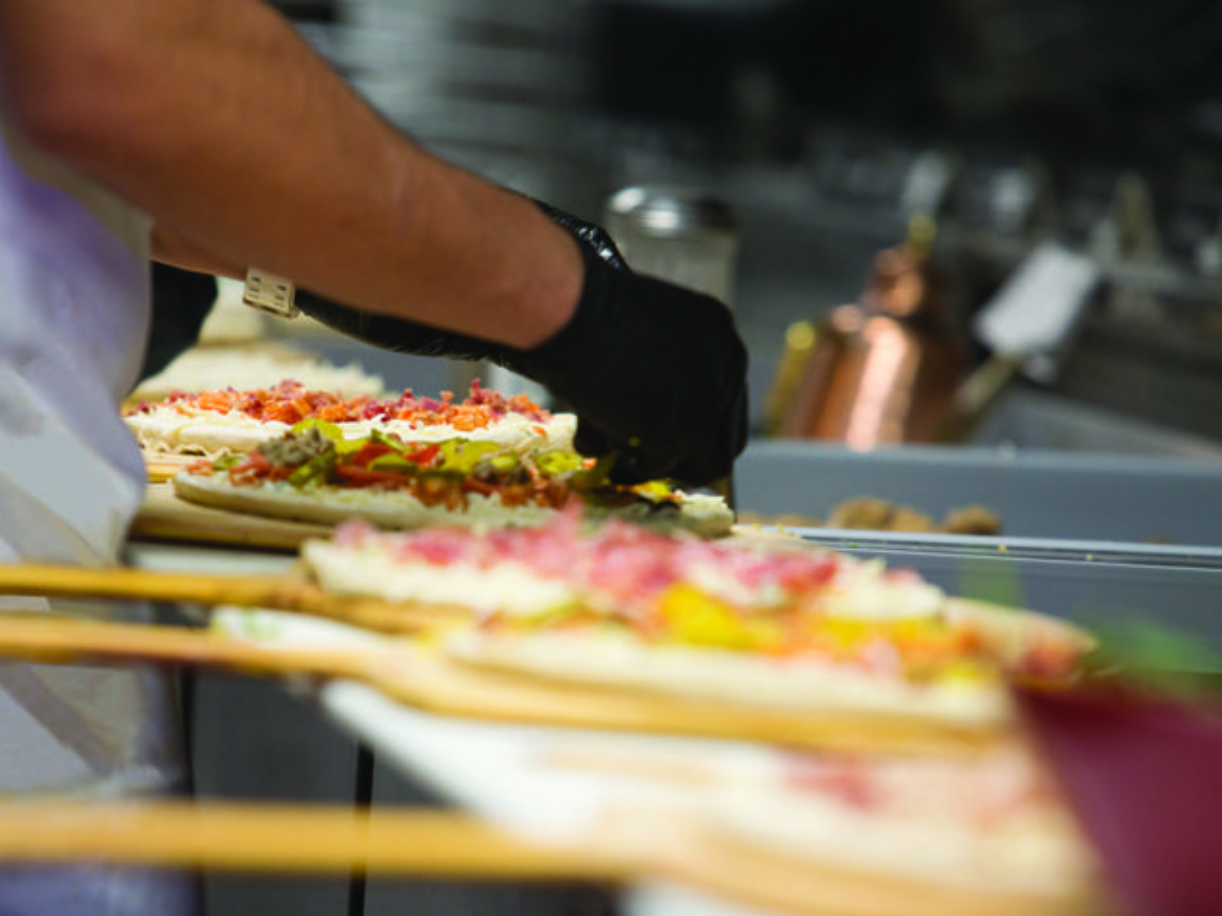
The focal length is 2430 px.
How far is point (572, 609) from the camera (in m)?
1.026
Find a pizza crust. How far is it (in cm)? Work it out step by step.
Pixel: (726, 676)
Endpoints: (449, 641), (1011, 711)
Size in the image = √((1011 − 449)² + (711 − 641)²) = 566 px
Physical size ≈ 22.2 cm
Distance = focal length × physical size / size in the image = 2430 × 22.2 / 566 = 95.3 cm
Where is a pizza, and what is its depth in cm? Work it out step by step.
Pixel: (711, 618)
Endpoints: (301, 555), (1074, 670)
Size in the image = √((1074 − 301)² + (670 − 555)²) = 782 px
Physical size ≈ 33.2 cm
Distance = focal length × physical size / size in the image = 2430 × 33.2 / 782 = 103.2 cm
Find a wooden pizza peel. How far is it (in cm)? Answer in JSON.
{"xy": [378, 674], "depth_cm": 97.0}
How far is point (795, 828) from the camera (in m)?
0.830
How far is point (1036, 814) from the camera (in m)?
0.849
